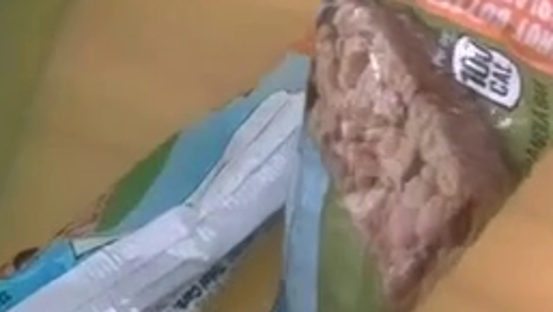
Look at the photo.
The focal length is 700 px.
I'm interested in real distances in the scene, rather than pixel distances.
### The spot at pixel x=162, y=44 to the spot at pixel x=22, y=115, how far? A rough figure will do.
0.03 meters

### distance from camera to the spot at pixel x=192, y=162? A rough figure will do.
0.10 meters

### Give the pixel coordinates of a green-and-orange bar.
x=390, y=156

